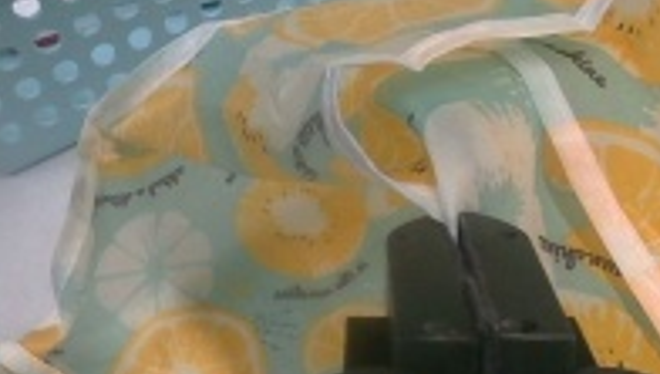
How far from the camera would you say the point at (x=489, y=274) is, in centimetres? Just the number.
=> 9.2
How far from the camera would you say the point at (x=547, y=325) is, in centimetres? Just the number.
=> 7.9
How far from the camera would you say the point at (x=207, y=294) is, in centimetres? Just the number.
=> 22.8
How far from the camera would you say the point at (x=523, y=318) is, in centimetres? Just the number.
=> 8.1
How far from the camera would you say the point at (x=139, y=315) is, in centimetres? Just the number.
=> 23.4
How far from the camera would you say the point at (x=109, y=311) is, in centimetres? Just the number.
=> 23.4
